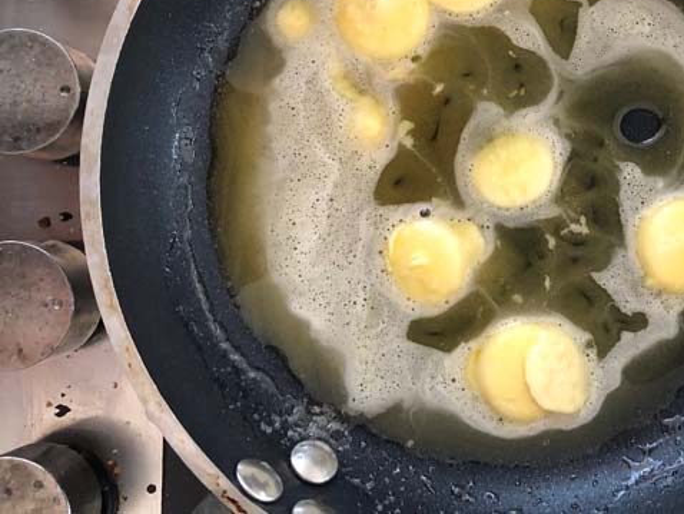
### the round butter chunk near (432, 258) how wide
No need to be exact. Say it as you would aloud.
three centimetres

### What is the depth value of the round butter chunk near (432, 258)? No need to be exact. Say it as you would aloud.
forty centimetres

